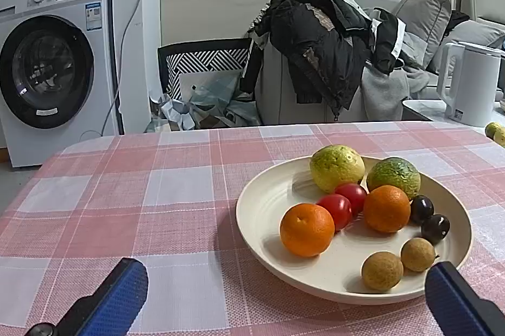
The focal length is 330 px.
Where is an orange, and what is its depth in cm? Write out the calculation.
Location: (308, 225)
Edges: (296, 254), (317, 204)
Span in pixels = √((317 − 296)² + (254 − 204)²) = 54 px
True span ≈ 4.0 cm
Distance from the camera = focal length × true span ÷ span in pixels = 330 × 4.0 ÷ 54 = 24.4 cm
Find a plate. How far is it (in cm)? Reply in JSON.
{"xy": [332, 276], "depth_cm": 23.1}
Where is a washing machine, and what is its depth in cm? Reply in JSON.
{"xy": [49, 28], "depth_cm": 104.9}
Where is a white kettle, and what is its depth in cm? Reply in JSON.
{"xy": [471, 97], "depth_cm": 81.3}
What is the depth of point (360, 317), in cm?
20.0
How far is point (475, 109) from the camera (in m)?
0.82
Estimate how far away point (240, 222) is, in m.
0.25
